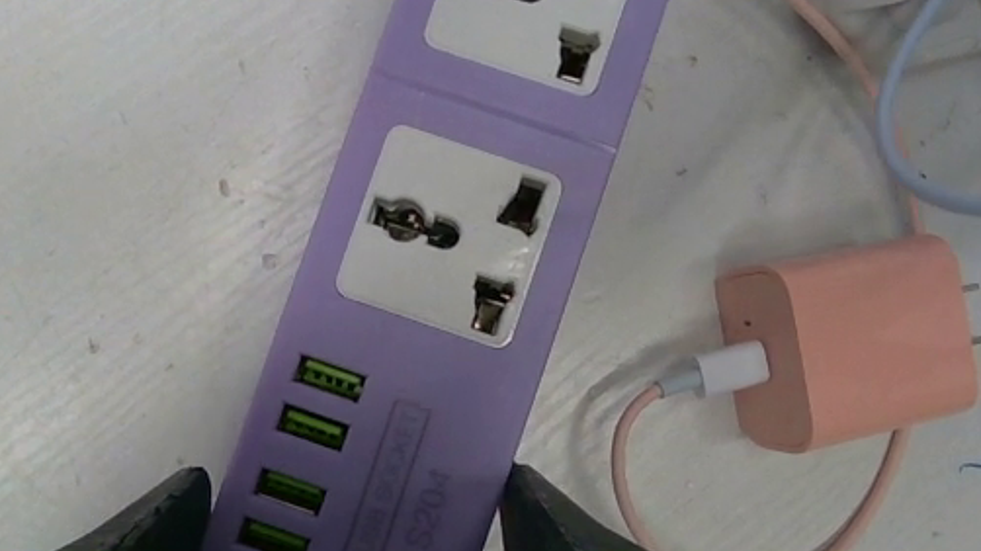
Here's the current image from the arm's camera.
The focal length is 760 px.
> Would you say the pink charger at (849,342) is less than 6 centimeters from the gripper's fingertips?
Nope
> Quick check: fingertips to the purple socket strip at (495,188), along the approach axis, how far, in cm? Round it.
3
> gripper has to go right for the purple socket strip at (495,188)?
Yep
